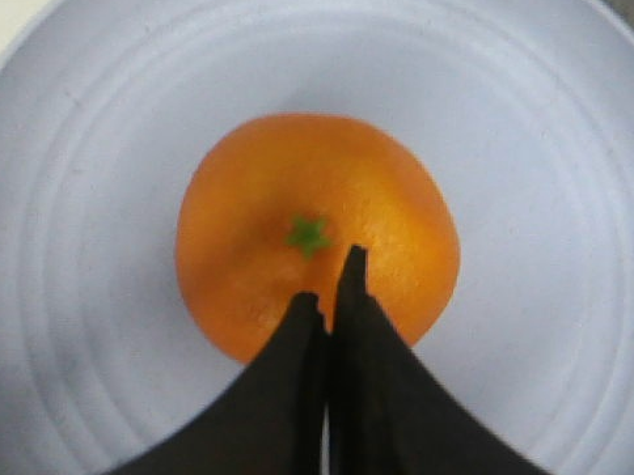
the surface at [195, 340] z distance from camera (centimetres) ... 20.1
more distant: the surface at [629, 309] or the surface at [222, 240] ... surface at [629, 309]
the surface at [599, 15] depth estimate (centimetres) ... 19.8
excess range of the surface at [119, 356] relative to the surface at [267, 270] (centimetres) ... 5.0
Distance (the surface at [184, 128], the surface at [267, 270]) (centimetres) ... 8.3
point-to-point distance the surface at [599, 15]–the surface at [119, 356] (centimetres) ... 18.2
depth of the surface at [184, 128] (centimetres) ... 21.1
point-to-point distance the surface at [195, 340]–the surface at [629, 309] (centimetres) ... 13.9
